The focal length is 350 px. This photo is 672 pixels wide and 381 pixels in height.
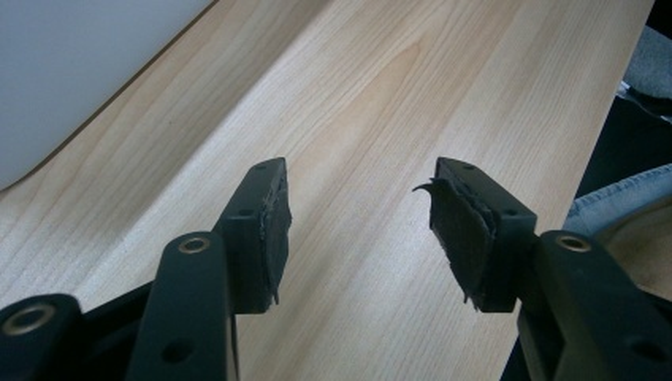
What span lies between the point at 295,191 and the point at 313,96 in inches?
2.02

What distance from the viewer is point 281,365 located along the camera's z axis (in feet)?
0.47

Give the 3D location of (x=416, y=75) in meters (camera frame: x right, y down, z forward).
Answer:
(0.045, -0.064, 0.192)

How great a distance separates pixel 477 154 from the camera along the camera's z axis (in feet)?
0.61

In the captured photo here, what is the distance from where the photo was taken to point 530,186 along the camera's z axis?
0.19 meters

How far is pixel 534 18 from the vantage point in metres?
0.22

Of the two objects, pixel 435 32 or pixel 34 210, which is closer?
pixel 34 210

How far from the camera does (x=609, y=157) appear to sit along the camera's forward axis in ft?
0.97

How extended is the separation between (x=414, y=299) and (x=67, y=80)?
0.547 ft

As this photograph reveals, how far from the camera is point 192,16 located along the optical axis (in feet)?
0.55

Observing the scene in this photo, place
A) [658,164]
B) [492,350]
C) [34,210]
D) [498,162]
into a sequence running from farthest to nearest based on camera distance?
[658,164]
[498,162]
[492,350]
[34,210]

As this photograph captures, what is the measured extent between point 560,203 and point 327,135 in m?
0.13

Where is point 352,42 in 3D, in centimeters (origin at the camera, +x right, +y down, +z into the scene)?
(0.9, -8.2, 19.0)

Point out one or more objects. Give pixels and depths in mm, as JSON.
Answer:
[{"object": "tray", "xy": [72, 72], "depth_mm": 125}]

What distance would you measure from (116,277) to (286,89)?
0.372 feet

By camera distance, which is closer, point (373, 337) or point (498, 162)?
point (373, 337)

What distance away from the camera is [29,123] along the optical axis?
0.12 metres

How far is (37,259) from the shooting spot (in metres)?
0.14
